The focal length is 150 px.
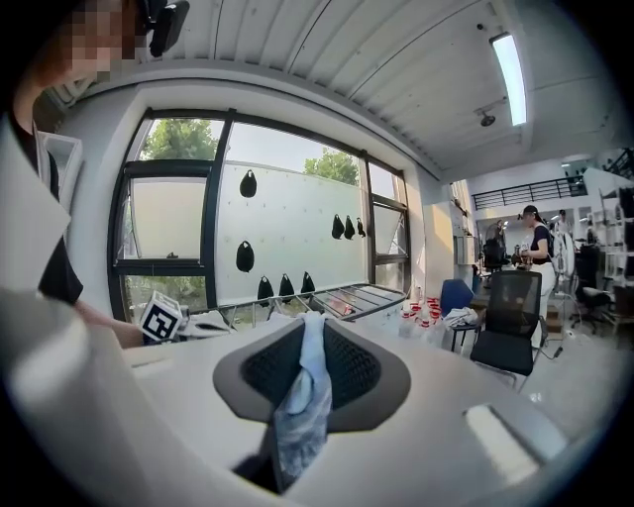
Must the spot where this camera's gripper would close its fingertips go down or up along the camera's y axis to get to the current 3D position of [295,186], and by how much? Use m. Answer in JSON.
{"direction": "up", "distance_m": 0.651}

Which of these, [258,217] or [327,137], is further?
[327,137]

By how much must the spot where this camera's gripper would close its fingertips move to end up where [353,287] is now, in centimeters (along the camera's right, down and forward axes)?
(26.5, 24.6, 94.7)

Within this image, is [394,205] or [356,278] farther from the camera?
[394,205]

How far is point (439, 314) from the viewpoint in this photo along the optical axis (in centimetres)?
123.6

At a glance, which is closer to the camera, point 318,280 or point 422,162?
point 318,280

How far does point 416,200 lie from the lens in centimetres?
206.1

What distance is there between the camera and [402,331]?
51.56 inches

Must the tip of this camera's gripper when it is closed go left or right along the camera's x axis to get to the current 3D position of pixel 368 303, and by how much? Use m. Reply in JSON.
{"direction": "right", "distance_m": 0.265}

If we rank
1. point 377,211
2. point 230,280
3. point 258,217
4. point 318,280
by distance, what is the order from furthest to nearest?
point 377,211, point 318,280, point 258,217, point 230,280

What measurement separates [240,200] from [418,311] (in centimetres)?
211.4

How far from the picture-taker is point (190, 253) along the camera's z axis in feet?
3.326

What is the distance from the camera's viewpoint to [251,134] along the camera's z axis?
1.216 metres

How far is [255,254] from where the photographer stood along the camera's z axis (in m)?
1.228

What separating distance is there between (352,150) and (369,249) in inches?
52.18

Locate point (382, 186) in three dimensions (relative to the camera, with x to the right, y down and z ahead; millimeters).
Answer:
(1006, -930, 2120)

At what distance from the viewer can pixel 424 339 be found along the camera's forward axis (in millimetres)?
1048

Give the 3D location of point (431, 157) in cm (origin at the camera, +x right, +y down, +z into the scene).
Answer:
(211.9, -165.8, 215.0)

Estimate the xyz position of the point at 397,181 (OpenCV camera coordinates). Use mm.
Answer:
(1384, -1127, 2297)

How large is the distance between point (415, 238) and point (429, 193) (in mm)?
926

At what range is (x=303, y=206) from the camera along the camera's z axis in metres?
1.456

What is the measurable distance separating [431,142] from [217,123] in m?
2.903

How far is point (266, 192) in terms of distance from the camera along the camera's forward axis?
1.290 meters

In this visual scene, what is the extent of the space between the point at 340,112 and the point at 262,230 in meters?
1.494

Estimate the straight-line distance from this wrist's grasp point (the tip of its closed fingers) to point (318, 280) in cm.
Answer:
142.4

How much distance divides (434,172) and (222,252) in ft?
11.834

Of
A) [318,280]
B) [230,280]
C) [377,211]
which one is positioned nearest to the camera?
[230,280]
